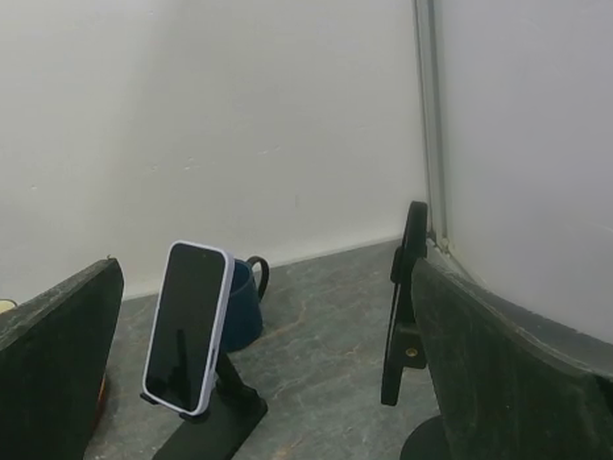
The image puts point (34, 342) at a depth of 0.093 metres.
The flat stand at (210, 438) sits 0.523 metres from the camera.
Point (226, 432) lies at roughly 0.527 metres from the camera.
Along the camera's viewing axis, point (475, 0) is 0.579 metres out.
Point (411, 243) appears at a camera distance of 0.340 metres.
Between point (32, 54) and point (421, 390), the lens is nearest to point (421, 390).
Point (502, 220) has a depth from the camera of 0.640 metres.
